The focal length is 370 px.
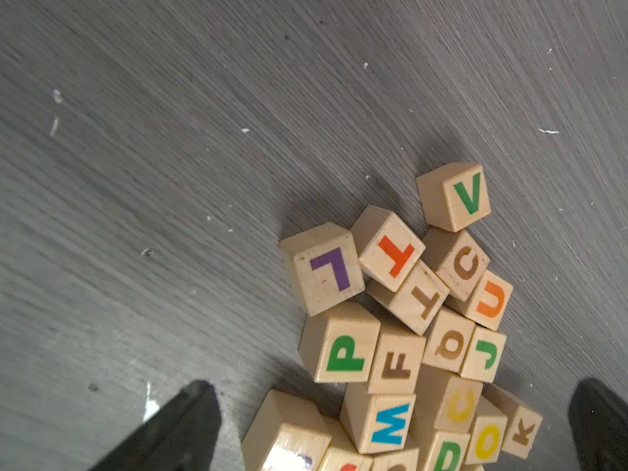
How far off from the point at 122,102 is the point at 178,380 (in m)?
0.12

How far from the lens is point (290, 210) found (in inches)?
7.69

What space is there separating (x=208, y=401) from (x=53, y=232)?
10.0 centimetres

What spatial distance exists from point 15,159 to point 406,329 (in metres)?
0.18

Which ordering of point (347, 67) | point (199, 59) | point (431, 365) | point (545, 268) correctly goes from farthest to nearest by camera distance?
point (545, 268) → point (431, 365) → point (347, 67) → point (199, 59)

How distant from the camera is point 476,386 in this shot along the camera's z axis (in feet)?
0.72

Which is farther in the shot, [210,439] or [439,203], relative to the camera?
[439,203]

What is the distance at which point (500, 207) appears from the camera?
245mm

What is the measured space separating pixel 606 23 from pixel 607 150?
10.1 cm

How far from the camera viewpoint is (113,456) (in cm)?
8.9

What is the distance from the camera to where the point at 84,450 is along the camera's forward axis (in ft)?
0.61

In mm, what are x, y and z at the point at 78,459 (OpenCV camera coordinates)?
(-95, 86, 186)

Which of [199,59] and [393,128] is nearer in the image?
[199,59]

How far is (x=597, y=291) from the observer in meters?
0.30

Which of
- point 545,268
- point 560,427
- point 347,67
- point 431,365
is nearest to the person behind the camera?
point 347,67

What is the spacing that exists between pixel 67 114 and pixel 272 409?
14.9 cm

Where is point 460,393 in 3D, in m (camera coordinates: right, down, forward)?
(0.088, 0.087, 0.217)

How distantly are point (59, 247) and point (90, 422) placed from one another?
7.1 centimetres

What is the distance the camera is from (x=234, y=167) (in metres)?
0.18

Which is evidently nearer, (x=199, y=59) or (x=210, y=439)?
(x=210, y=439)

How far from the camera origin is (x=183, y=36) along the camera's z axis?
0.550 ft

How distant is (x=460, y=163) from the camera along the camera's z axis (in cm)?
21.0

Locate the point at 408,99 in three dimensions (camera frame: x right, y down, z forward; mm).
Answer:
(56, -76, 207)
